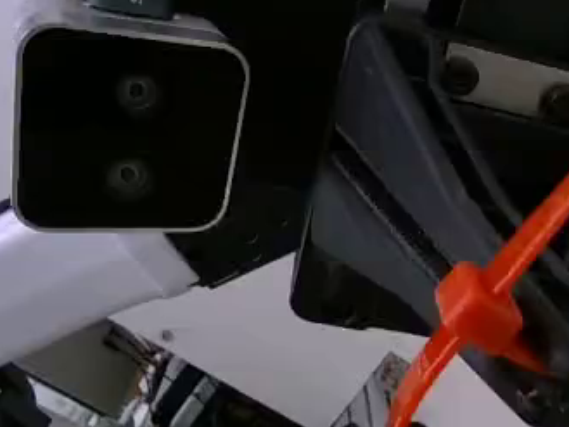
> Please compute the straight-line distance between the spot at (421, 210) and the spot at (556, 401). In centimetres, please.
~3.7 cm
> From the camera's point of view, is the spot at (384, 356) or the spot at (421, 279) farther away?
The spot at (384, 356)
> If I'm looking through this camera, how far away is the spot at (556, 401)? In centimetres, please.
~7.4 cm
